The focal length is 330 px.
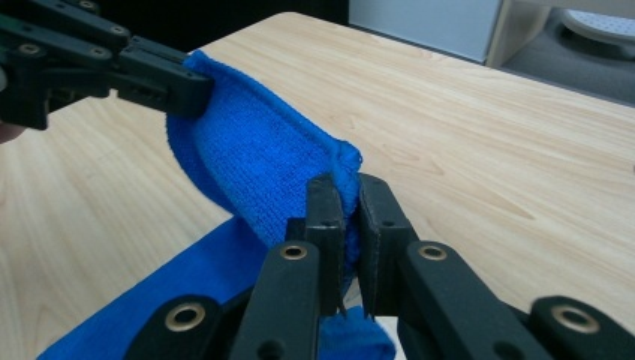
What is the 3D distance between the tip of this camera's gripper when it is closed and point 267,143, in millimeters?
47

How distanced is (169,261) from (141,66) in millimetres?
141

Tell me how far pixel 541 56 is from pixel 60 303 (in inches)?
73.70

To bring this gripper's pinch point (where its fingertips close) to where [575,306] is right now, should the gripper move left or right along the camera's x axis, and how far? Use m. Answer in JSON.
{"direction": "right", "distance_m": 0.033}

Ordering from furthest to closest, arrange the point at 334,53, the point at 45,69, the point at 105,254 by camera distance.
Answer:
the point at 334,53 > the point at 105,254 > the point at 45,69

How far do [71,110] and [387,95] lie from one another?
15.43 inches

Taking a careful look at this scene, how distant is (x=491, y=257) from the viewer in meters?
0.218

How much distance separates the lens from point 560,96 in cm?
33.1

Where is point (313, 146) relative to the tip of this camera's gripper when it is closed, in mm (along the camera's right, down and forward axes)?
(-10, -19, 9)

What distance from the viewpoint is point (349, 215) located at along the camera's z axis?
0.091 meters

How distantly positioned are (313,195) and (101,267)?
0.757 ft

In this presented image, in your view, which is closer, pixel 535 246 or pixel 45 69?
pixel 45 69

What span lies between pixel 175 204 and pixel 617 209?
341 mm

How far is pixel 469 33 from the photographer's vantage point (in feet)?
4.454

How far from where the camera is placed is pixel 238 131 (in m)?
0.148

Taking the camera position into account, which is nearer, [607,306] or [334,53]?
[607,306]

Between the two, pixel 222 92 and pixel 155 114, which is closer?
pixel 222 92

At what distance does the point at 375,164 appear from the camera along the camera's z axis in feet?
0.949

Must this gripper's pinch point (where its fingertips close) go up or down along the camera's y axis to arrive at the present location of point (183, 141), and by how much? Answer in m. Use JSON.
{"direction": "up", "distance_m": 0.027}

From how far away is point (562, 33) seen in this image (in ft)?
5.262

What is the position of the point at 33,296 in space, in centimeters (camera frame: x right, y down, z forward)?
(-20.2, 8.3, 23.1)

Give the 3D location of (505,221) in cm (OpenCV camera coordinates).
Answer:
(13.7, 3.0, 23.6)

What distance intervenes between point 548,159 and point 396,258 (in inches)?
10.62

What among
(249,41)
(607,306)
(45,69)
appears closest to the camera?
(45,69)

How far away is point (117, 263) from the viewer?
0.243 meters

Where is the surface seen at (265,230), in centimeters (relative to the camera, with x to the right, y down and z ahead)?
(-1.9, 1.8, 11.9)

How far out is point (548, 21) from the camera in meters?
1.690
